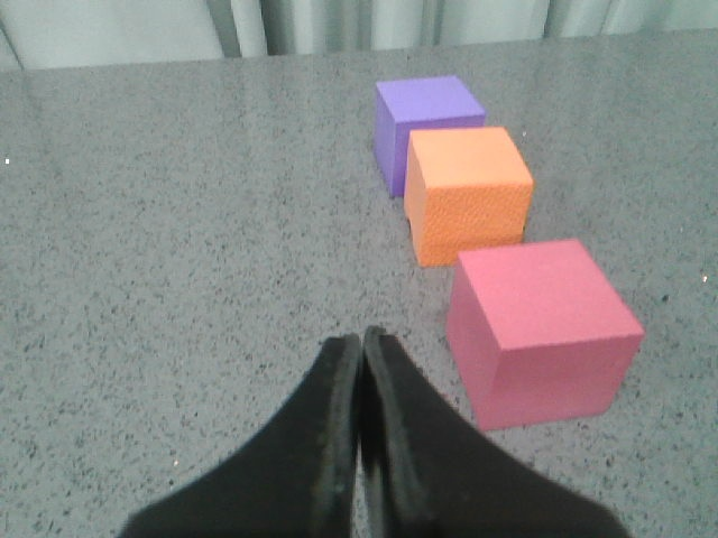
What's the range from the camera to the pink-red block @ (544, 330)?
a. 0.063 metres b. 0.408 metres c. 0.218 metres d. 0.117 metres
Answer: c
What depth does the camera see the purple block @ (425, 122) at?
a. 0.354 metres b. 0.497 metres c. 0.698 metres
Answer: a
Checking: how far is pixel (360, 122) from my camera right now?
a. 0.471 metres b. 0.259 metres c. 1.558 metres d. 0.857 metres
Answer: a
Need depth of pixel (55, 288) from the camera.
a. 0.647 metres b. 0.319 metres
Answer: b
Who is nearer to the camera, pixel (136, 373) or pixel (306, 461)?
a. pixel (306, 461) b. pixel (136, 373)
Answer: a
I'm wondering how far pixel (360, 122) is from the pink-red block @ (544, 330).
a. 0.194 metres b. 0.297 metres c. 0.696 metres d. 0.455 metres
Answer: b
